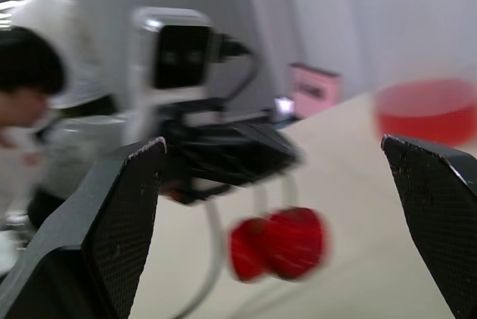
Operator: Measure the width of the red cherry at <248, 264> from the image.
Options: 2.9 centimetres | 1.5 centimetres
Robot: 1.5 centimetres
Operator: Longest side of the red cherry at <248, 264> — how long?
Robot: 2.9 centimetres.
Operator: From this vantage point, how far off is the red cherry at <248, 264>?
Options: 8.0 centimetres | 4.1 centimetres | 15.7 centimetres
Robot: 15.7 centimetres
